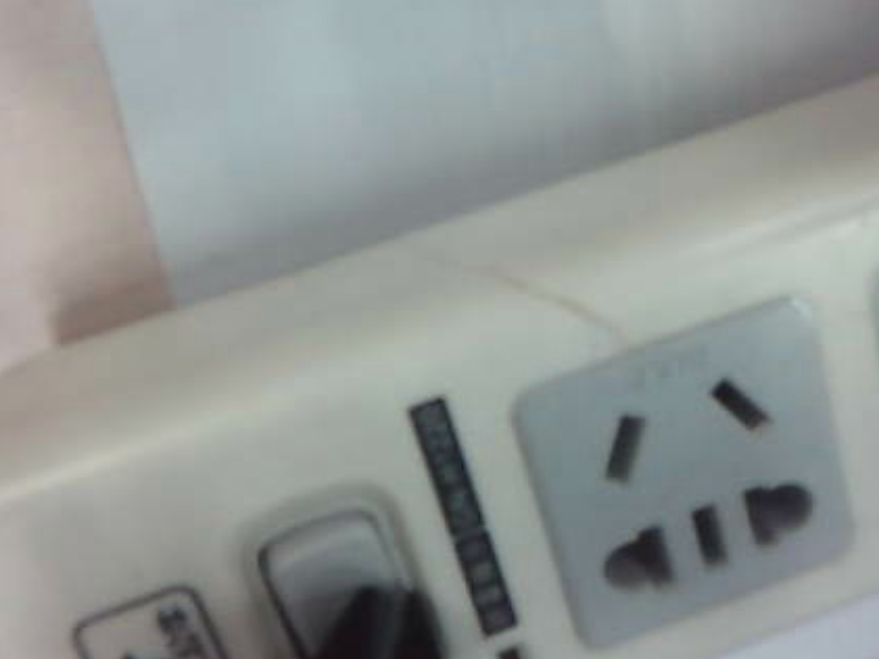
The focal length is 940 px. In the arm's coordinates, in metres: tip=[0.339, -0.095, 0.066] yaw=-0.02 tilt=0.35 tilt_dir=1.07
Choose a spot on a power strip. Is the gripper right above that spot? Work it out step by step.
Power strip: pixel (671, 355)
Going straight down, the gripper lands at: (383, 581)
Error right in the picture ≈ 0.031 m
Error up in the picture ≈ 0.024 m
Picture right, in the arm's axes = (cos(yaw), sin(yaw)) = (cos(-0.02), sin(-0.02)) = (1.000, -0.020)
Picture up, in the arm's axes = (-sin(yaw), cos(yaw)) = (0.020, 1.000)
Move = error right · picture right + error up · picture up = 0.031 · (1.000, -0.020) + 0.024 · (0.020, 1.000) = (0.031, 0.023) m
New position = tip + move = (0.339, -0.095) + (0.031, 0.023) = (0.370, -0.072) m
Distance to move = √(0.031² + 0.023²) = 0.039 m
Lined up (within 0.02 m)? 0.039 ≥ 0.02, so no
